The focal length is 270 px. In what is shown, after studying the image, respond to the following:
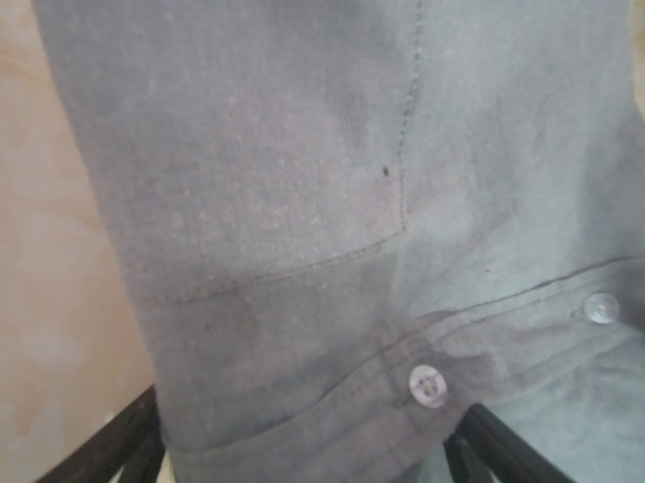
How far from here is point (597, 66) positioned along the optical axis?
3.93 inches

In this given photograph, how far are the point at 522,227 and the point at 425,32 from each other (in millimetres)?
68

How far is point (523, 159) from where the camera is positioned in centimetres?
9.7

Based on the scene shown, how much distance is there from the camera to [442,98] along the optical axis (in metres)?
0.085

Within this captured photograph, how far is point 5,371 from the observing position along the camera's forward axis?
0.239 ft

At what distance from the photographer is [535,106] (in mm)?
96

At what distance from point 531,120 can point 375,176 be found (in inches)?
2.35

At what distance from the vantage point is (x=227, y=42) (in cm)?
6.7

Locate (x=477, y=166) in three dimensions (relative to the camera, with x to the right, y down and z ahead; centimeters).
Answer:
(4.9, -2.3, 9.2)

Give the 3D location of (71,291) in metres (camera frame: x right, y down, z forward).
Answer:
(-0.078, 0.014, 0.078)

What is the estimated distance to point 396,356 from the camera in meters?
0.089

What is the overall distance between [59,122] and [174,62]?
0.045 metres

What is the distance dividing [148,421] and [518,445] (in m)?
0.097

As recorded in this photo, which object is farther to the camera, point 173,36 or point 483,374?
point 483,374

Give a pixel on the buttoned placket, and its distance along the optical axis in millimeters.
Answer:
[427, 384], 86 millimeters

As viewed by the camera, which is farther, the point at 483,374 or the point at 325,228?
the point at 483,374

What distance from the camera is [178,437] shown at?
6.5 cm
